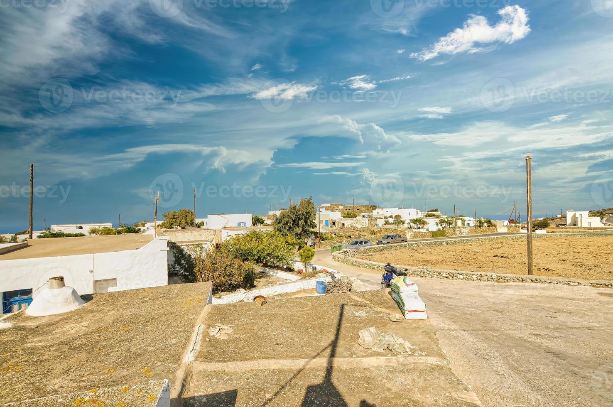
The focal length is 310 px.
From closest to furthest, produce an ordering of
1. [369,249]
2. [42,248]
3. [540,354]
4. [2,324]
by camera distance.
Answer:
[2,324] < [540,354] < [42,248] < [369,249]

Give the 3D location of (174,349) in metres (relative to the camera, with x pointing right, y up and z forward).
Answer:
(-2.71, -2.99, 6.34)

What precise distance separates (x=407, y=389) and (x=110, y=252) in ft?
42.2

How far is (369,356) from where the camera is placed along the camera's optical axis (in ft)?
24.6

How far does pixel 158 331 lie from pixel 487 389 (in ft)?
25.6

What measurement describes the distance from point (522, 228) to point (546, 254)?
43.6 metres

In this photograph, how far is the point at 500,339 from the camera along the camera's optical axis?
991 centimetres

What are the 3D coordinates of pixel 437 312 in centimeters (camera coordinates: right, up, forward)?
(551, -457, 1302)

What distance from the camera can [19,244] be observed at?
15.9 meters

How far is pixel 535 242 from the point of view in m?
44.8

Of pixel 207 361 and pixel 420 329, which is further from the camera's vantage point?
pixel 420 329

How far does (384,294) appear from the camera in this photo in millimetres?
13195

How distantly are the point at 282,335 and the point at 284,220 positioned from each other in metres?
33.6

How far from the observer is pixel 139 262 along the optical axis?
44.2 ft

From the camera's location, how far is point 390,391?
6.40 metres

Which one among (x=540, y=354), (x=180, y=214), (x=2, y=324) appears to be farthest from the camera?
(x=180, y=214)

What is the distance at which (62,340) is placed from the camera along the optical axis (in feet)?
21.1

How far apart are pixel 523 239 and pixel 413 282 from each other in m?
46.8

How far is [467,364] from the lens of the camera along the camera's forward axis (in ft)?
27.5

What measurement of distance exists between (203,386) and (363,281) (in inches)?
587

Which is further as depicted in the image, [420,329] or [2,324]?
[420,329]

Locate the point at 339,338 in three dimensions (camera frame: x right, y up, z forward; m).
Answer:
(0.92, -3.74, 8.59)

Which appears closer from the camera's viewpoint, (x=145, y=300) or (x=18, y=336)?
(x=18, y=336)
